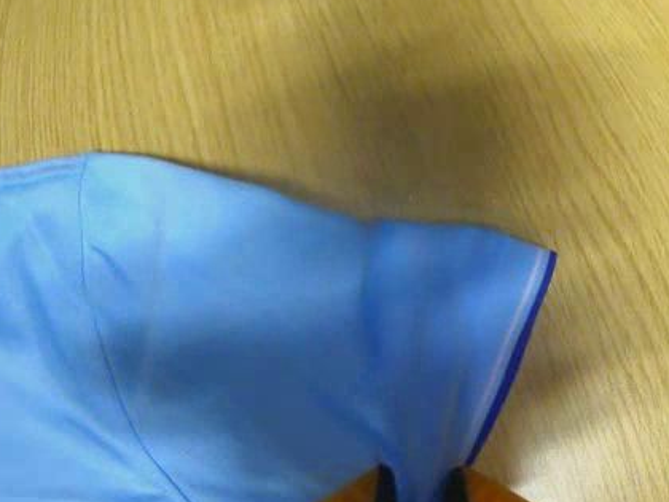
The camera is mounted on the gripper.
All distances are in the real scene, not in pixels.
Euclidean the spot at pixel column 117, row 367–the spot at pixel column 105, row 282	0.031 metres.
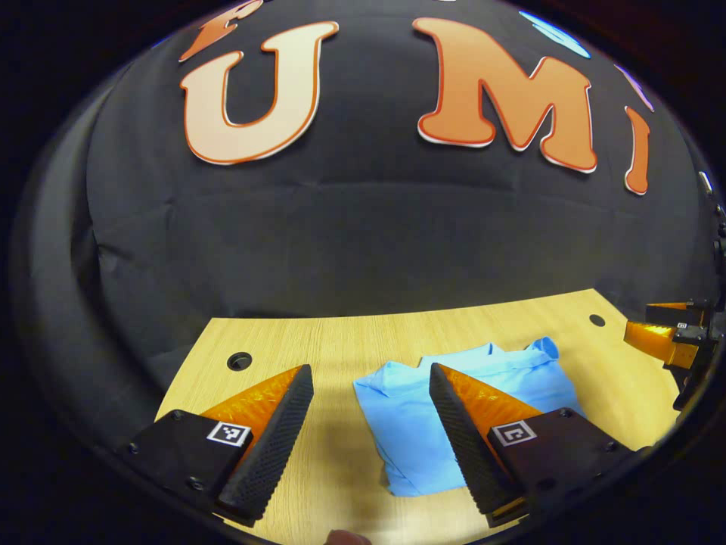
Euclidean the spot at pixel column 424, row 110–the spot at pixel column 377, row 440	0.523 metres.
